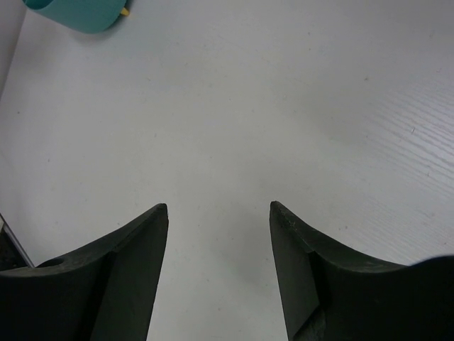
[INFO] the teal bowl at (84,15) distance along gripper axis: 0.327 metres
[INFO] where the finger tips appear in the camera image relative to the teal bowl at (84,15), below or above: below
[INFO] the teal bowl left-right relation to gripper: left
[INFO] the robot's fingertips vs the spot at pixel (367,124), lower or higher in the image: lower
